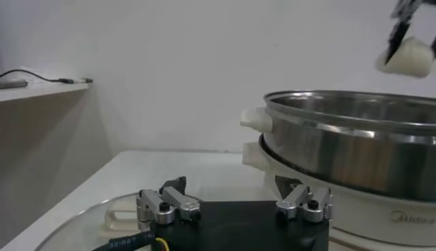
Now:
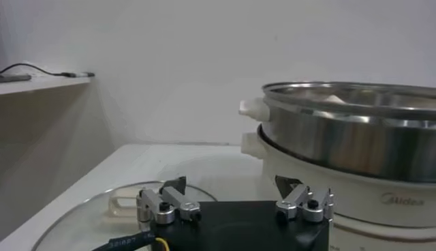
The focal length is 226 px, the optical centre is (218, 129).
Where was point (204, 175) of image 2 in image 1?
[203, 184]
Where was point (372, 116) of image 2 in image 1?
[378, 131]
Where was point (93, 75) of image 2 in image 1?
[91, 81]
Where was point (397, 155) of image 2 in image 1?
[404, 172]
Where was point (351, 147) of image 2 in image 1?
[356, 162]
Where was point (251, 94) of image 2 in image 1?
[252, 103]
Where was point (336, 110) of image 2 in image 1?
[340, 124]
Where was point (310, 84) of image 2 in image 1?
[312, 93]
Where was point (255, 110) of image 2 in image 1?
[257, 121]
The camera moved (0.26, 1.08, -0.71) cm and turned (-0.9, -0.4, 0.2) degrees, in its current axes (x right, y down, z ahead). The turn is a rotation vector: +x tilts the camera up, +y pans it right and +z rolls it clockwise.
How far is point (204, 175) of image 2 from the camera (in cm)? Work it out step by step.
In image 1: (203, 184)
Lens distortion: small
Without the rotation = (203, 184) rotated by (0.9, 0.4, -0.2) degrees = (205, 180)
Shift in y = 180 − 175 = 5 px, too small to triangulate
Depth by eye ≈ 54.6 cm
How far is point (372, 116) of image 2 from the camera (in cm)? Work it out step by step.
In image 1: (378, 131)
Lens distortion: small
Without the rotation = (378, 131) rotated by (0.9, 0.4, -0.2) degrees = (380, 127)
Shift in y = 127 − 116 = 11 px
Pixels from centre = 127 − 129 = -2 px
Depth = (focal length × move down − pixels from centre × move ahead) ÷ shift = (226 × 1.08 − (-2) × (-0.71)) ÷ 11 = (244.08 − 1.42) ÷ 11 = 242.66 ÷ 11 = 22.1 cm
